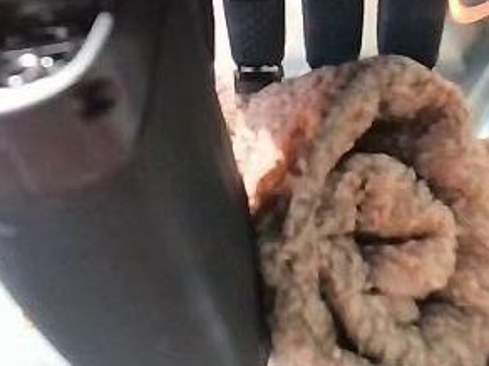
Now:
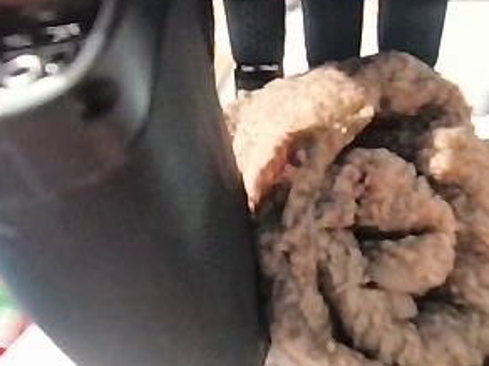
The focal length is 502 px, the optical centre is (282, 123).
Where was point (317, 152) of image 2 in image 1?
moved
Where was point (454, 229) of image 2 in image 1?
moved
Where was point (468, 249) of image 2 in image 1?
moved
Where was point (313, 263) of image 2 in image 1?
moved
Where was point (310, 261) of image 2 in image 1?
moved
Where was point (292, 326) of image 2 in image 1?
moved
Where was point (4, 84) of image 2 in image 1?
on the gripper
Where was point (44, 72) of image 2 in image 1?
on the gripper
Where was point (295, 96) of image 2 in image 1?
moved
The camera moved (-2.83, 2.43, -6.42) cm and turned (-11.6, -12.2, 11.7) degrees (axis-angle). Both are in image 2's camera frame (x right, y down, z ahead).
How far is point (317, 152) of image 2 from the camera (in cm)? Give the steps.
Match in image 1: it moved, so can't triangulate
Depth ≈ 7.5 cm
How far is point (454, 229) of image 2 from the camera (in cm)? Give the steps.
Match in image 1: it moved, so can't triangulate
Depth ≈ 7.8 cm
